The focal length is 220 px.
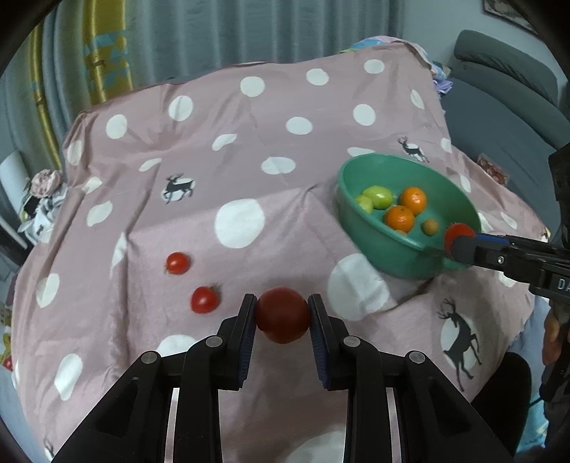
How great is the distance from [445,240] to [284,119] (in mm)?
523

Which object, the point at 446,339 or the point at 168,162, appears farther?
the point at 168,162

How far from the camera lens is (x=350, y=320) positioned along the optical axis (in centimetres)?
20.0

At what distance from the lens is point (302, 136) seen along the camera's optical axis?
49.8cm

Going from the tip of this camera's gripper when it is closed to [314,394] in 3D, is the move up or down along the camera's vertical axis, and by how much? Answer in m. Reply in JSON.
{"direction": "down", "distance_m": 0.097}

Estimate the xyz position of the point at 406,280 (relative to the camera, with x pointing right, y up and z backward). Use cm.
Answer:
(14.6, -4.4, -22.8)

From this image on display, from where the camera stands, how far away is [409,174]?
30.6 centimetres

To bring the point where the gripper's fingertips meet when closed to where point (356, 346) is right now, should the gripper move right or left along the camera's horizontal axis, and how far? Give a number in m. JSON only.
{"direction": "right", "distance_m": 0.028}

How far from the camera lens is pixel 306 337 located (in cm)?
19.6

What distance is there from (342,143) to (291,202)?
0.979ft

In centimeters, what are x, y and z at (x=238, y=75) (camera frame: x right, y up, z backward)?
(-12.5, 46.2, -46.5)

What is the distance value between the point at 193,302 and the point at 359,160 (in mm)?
286

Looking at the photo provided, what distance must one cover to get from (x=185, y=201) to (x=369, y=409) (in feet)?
1.206

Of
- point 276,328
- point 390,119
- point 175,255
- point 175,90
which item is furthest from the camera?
point 390,119

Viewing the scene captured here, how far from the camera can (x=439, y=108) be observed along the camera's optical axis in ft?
1.567

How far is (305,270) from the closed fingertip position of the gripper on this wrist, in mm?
116

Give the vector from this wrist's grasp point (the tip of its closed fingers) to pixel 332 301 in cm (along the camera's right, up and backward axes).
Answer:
(5.1, -2.5, -8.5)

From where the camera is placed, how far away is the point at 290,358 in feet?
0.603

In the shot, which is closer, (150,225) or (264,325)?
(264,325)

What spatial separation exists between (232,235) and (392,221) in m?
0.216

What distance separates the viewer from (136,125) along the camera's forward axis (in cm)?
41.8

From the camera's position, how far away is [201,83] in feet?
1.442

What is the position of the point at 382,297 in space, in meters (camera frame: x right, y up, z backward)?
(0.094, -0.052, -0.189)

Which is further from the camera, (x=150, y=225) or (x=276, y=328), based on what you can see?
(x=150, y=225)

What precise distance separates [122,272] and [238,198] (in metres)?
0.208

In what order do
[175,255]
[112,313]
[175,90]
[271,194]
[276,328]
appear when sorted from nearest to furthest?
[276,328] < [112,313] < [175,255] < [271,194] < [175,90]

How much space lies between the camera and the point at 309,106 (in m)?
0.523
